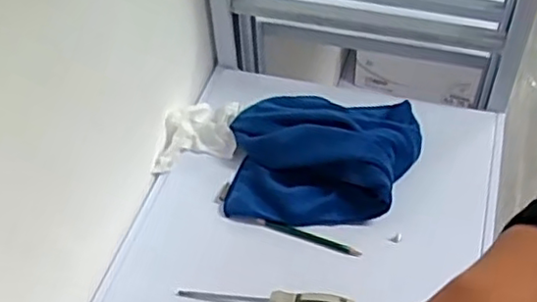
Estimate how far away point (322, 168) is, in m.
0.76
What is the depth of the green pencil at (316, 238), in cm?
74.7
